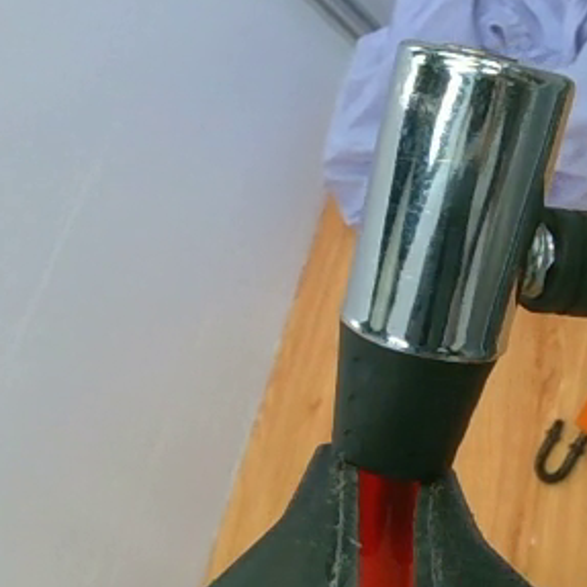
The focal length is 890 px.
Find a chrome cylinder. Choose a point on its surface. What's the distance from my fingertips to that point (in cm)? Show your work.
Where the fingertips would meet: at (392, 479), depth ≈ 14.9 cm
Chrome cylinder: at (473, 123), depth ≈ 10.9 cm
Ahead = object depth - fingertip depth = 10.9 - 14.9 = -4.0 cm
Right of the fingertips ≈ 1.0 cm
Down from the fingertips ≈ -4.9 cm
Straight-line distance = √(ahead² + right² + down²) = √((-4.0)² + 1.0² + (-4.9)²) = 6.4 cm
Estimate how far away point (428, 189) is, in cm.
11.3
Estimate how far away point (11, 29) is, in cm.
72.9
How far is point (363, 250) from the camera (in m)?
0.121
